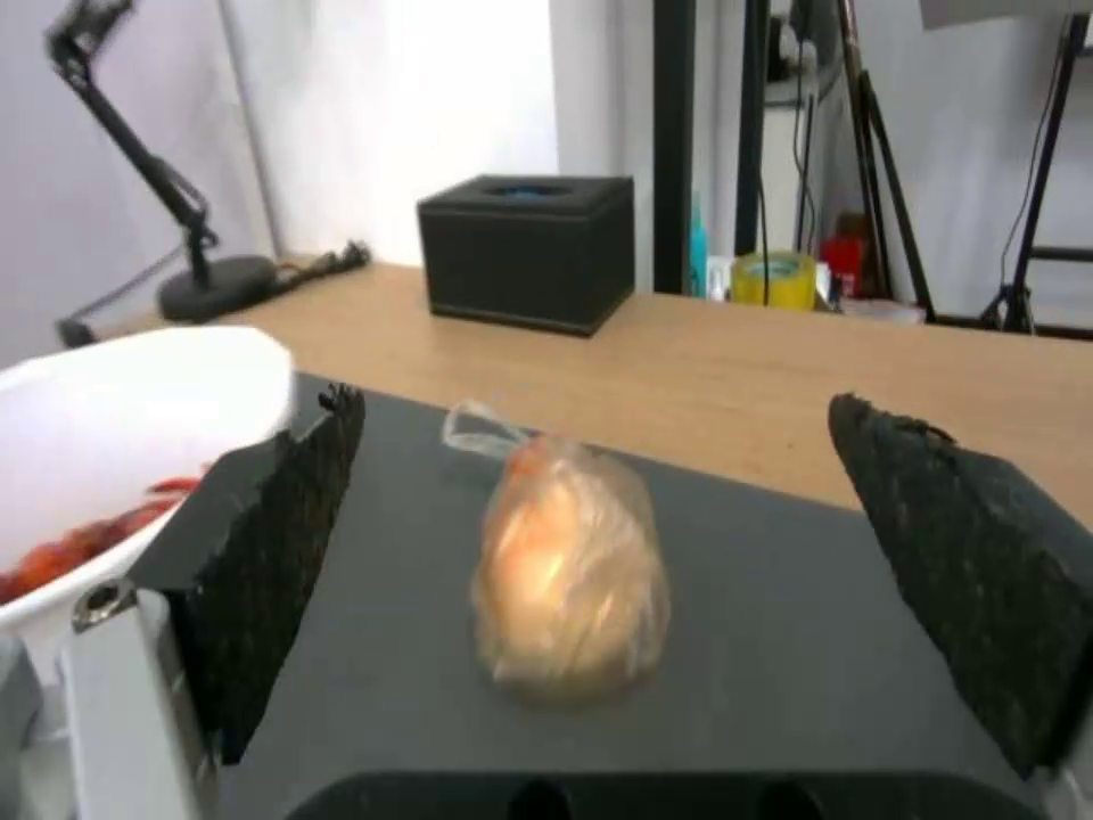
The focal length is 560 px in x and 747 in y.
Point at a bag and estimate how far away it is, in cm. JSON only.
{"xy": [570, 584], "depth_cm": 23.3}
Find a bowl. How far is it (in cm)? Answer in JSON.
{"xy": [108, 419], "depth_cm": 34.5}
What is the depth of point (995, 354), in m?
0.444
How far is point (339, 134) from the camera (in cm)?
78.8
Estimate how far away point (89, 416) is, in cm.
34.1
